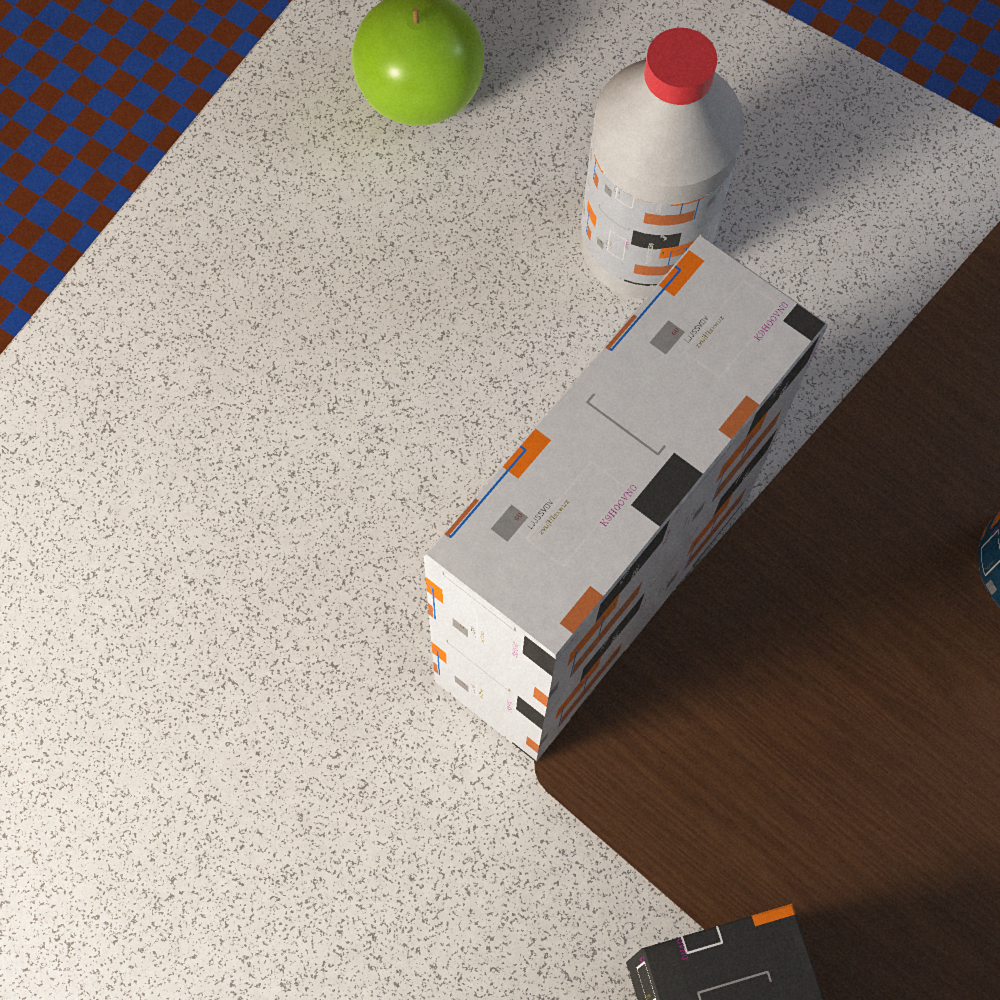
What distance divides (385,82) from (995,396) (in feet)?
1.124

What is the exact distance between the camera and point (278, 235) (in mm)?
867

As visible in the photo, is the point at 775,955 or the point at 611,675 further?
the point at 611,675

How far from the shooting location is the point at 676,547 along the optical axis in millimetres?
692

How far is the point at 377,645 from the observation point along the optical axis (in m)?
0.795

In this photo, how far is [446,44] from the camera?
2.749ft

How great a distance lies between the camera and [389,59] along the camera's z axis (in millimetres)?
837

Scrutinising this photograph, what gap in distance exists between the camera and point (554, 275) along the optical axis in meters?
0.861

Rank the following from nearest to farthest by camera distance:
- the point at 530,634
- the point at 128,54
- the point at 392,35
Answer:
the point at 530,634 → the point at 392,35 → the point at 128,54

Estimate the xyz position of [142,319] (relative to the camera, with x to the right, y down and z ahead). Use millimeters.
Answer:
(-180, -91, 850)

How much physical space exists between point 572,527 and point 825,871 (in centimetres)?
25.2

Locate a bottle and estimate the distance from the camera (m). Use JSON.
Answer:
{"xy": [658, 162], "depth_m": 0.745}

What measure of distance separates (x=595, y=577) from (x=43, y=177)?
4.230 feet

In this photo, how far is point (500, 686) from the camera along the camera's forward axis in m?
0.694

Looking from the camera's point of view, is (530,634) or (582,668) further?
(582,668)

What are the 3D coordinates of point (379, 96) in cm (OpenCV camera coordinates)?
(-6.1, -20.4, 85.1)

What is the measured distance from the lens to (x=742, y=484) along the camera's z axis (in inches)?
29.74

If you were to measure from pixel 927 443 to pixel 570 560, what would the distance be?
11.77 inches
